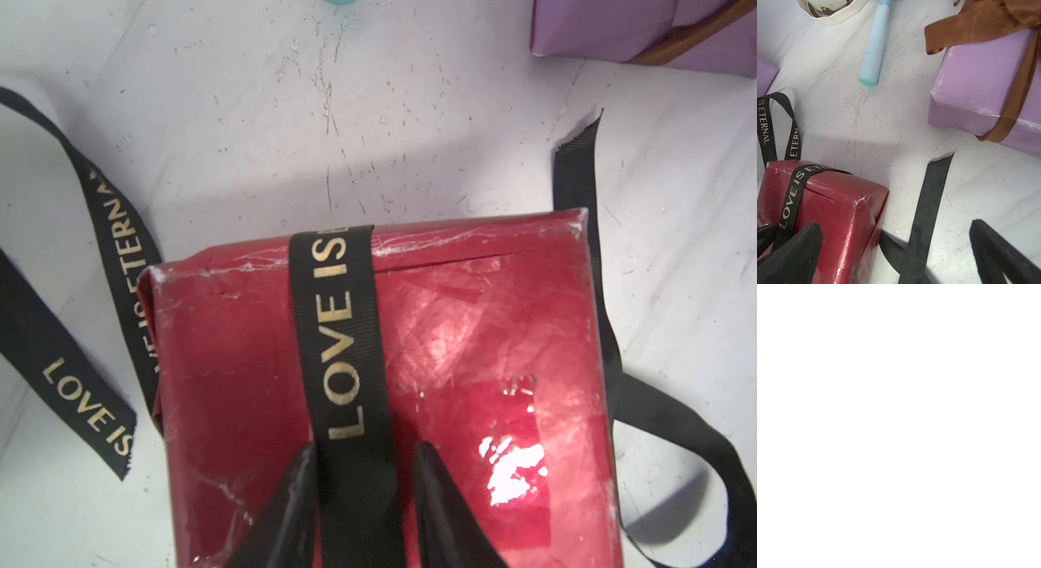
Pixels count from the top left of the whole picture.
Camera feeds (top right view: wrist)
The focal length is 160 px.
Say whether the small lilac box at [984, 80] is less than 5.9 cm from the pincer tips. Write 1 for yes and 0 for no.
0
